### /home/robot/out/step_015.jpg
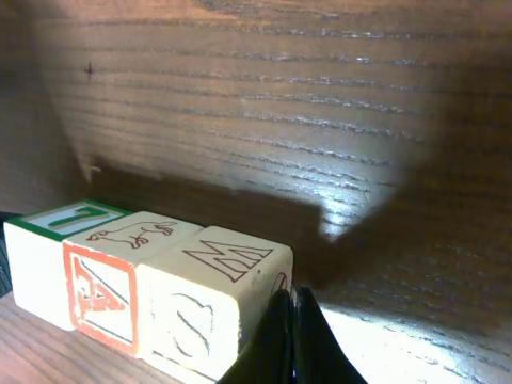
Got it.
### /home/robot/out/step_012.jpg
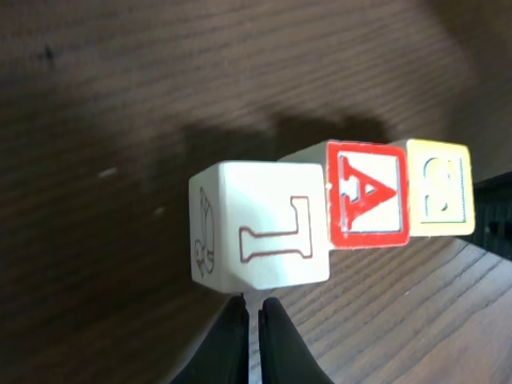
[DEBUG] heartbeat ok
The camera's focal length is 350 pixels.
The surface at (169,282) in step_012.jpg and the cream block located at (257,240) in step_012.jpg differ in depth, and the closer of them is the cream block located at (257,240) in step_012.jpg.
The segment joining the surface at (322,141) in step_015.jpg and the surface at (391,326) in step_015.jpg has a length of 0.053 m.
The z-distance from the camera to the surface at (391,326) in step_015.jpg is 0.090 m.
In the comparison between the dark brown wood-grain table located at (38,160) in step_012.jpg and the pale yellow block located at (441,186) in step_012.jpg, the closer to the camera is the dark brown wood-grain table.
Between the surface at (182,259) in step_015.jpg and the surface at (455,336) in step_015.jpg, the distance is 0.072 m.
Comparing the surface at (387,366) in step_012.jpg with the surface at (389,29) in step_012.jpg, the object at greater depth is the surface at (389,29) in step_012.jpg.
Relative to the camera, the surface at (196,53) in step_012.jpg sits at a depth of 0.114 m.
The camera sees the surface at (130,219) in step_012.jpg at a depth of 0.100 m.
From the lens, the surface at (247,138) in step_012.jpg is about 0.119 m away.
